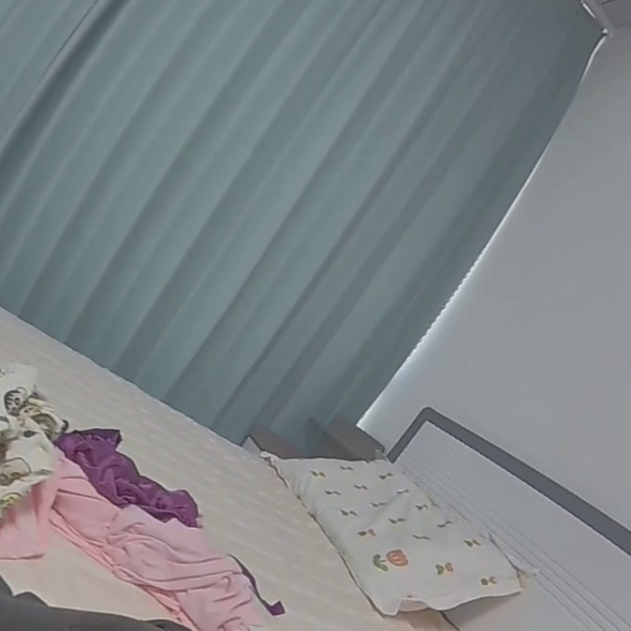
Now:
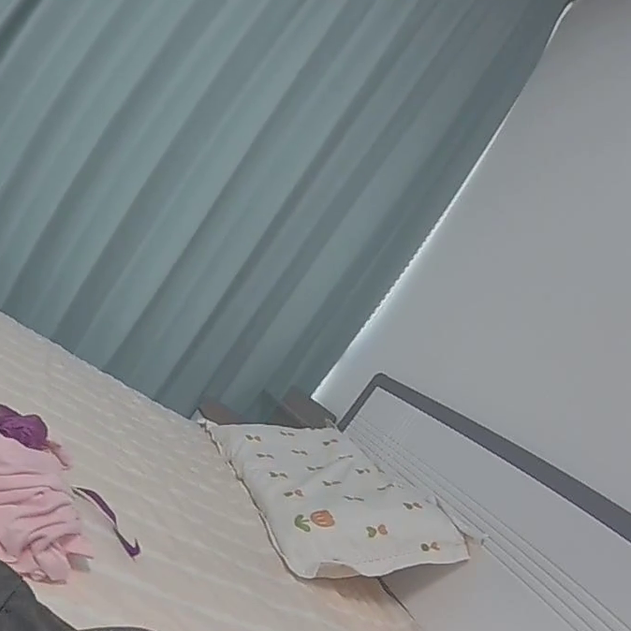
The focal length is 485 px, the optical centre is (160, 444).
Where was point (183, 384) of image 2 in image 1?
[236, 412]
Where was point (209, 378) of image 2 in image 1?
[261, 407]
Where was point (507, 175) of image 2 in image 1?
[547, 215]
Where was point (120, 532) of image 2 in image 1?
[259, 592]
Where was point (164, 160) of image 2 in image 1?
[225, 197]
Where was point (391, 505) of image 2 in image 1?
[454, 542]
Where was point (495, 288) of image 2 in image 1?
[539, 331]
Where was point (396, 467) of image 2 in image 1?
[448, 501]
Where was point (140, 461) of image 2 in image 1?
[240, 510]
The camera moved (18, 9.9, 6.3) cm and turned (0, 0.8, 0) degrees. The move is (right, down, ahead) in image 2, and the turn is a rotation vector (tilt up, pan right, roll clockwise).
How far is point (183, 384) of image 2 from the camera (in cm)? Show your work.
Match in image 1: (236, 412)
Lens distortion: small
Corrected for the turn = (236, 412) rotated by (0, -0.8, 0) degrees = (229, 412)
Disparity in x = 229 - 183 = 46 px
Pixels from centre = 229 - 160 = 69 px
Depth = (focal length * move right - pixels from centre * move ahead) / disparity = (485 * 18 - 69 * 6.3) / 46 = (8730 - 434.7) / 46 = 8295.3 / 46 = 180.3 cm
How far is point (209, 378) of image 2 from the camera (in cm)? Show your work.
Match in image 1: (261, 407)
Lens distortion: small
Corrected for the turn = (261, 407) rotated by (0, -0.8, 0) degrees = (254, 407)
Disparity in x = 254 - 209 = 45 px
Pixels from centre = 254 - 160 = 94 px
Depth = (focal length * move right - pixels from centre * move ahead) / disparity = (485 * 18 - 94 * 6.3) / 45 = (8730 - 592.2) / 45 = 8137.8 / 45 = 180.8 cm
